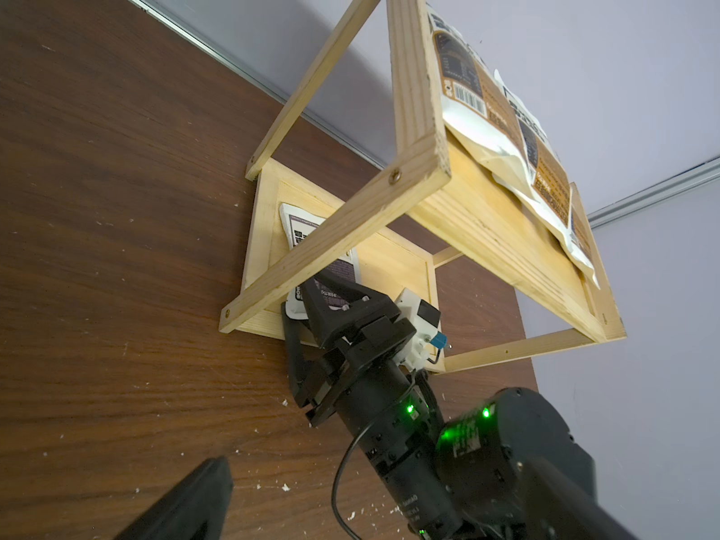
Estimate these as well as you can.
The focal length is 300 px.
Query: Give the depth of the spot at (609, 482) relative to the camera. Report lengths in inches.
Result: 22.5 in
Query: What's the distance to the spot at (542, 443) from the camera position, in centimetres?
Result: 13.4 cm
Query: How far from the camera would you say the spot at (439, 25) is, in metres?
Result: 0.178 m
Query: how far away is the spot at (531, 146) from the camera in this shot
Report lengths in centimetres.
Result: 21.7 cm
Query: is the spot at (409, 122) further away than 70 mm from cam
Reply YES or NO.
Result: YES
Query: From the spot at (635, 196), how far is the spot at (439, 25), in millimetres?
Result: 720 mm
